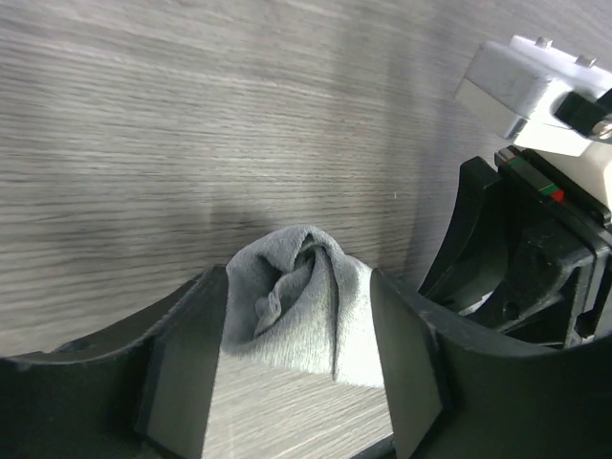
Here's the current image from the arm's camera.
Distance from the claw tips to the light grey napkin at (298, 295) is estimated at 1.2 cm.
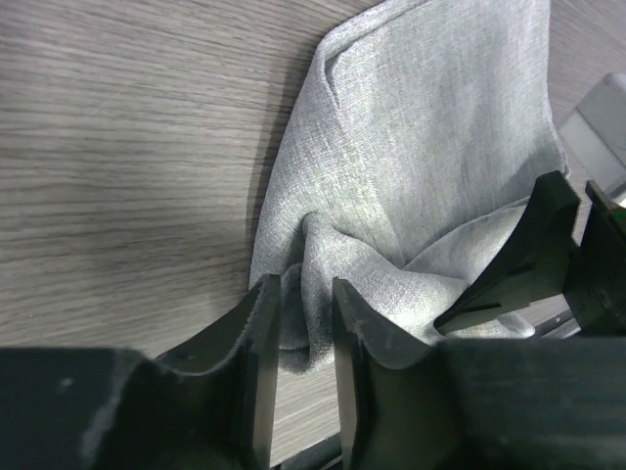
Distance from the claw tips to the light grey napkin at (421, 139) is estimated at 11.1 cm.
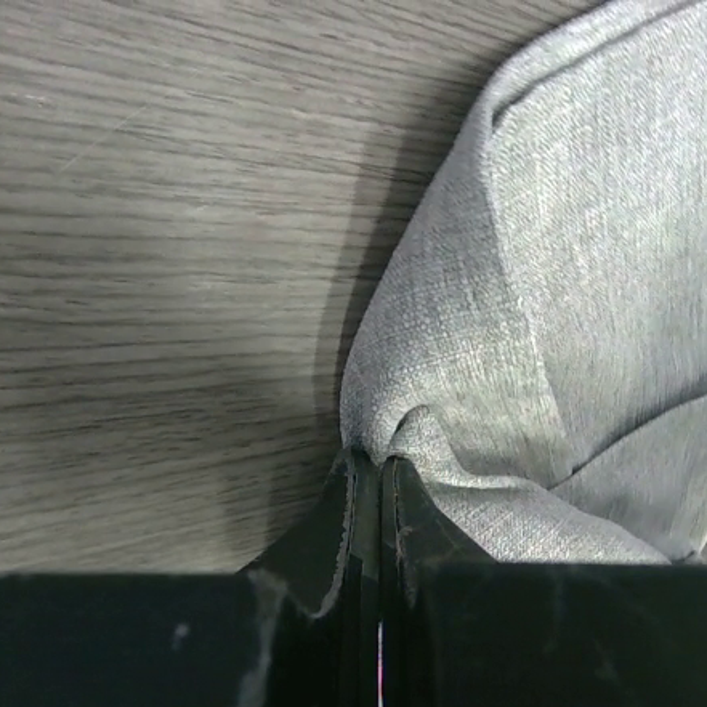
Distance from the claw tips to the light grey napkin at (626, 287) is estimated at 9.5 cm.
